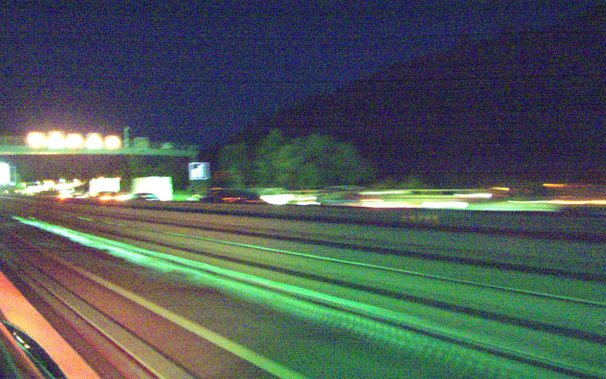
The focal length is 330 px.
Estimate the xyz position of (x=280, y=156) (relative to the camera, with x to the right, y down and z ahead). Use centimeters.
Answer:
(-275, -384, 3933)

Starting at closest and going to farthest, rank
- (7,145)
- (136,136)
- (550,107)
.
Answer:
(7,145)
(136,136)
(550,107)

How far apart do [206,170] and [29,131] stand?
69.8 feet

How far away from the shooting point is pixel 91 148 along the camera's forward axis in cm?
3947

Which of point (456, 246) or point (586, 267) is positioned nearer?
point (586, 267)

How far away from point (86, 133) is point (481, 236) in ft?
150

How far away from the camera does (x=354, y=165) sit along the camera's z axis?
36214 millimetres

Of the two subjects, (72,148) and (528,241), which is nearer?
(528,241)

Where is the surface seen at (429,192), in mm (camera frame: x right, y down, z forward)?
(11747, 267, 30945)

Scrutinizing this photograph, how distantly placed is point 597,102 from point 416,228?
7266 centimetres

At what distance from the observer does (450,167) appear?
64.8 metres

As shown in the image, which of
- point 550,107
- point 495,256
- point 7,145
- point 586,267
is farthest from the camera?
point 550,107

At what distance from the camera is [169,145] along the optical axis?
46.3 metres

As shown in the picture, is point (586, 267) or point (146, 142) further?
point (146, 142)

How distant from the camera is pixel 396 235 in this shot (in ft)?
7.81

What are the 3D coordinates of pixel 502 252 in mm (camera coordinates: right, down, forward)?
(1229, 377, 2059)

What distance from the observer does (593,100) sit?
5307 cm

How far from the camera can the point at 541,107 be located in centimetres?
6370

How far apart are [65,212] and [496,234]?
9332 mm

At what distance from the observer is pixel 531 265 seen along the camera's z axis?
191 cm

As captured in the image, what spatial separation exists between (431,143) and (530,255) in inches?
3346

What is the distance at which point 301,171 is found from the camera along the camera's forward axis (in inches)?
1476

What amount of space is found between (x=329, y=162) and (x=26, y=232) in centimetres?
2878
